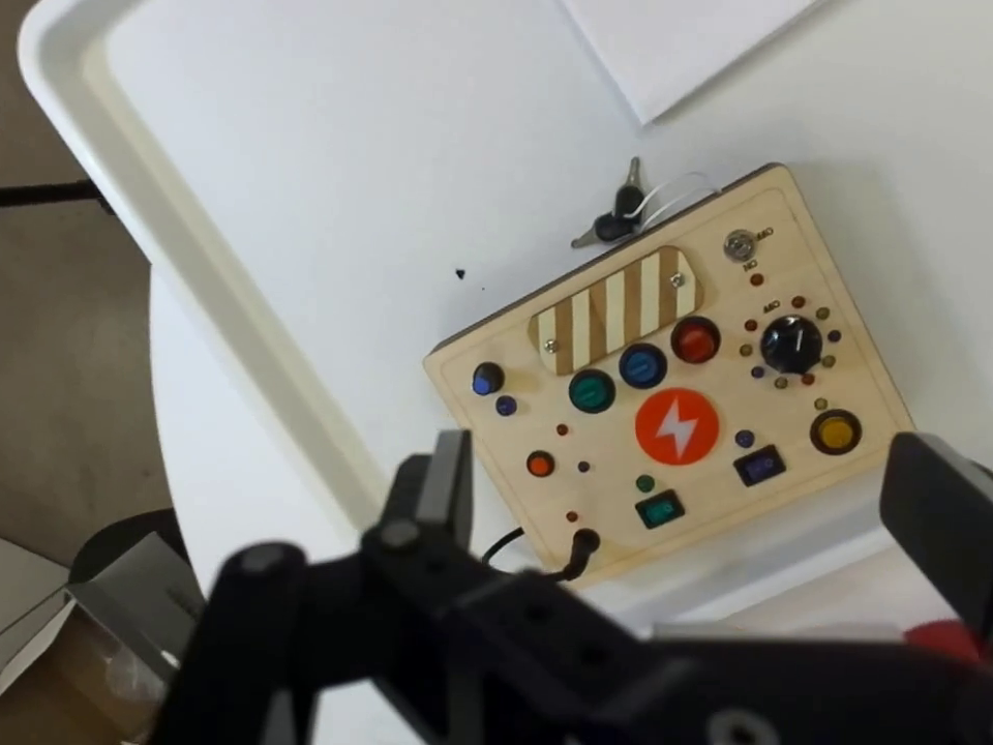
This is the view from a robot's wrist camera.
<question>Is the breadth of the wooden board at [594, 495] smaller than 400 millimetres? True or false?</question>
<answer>True.</answer>
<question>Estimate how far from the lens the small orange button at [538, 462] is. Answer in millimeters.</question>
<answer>Roughly 386 millimetres.</answer>
